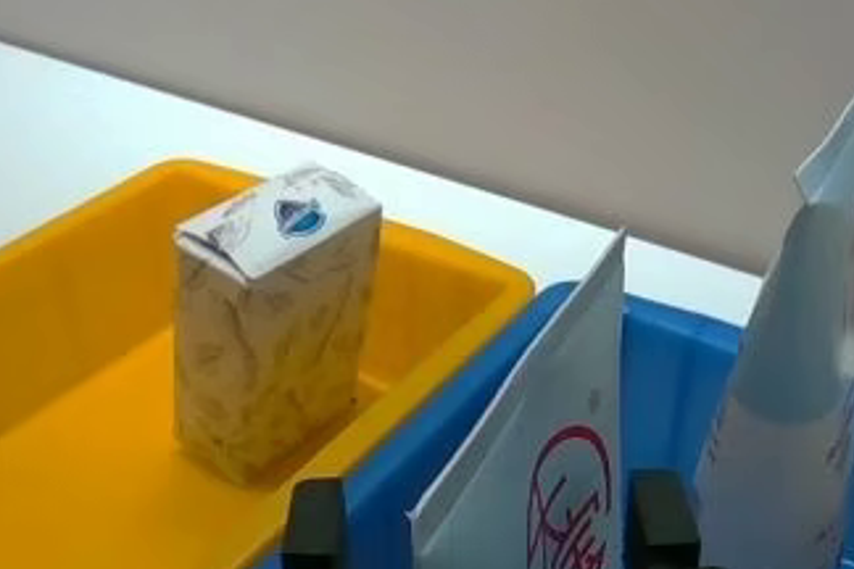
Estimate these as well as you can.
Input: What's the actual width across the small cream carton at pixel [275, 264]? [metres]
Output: 0.062 m
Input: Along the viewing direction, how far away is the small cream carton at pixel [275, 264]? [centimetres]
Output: 29.1 cm
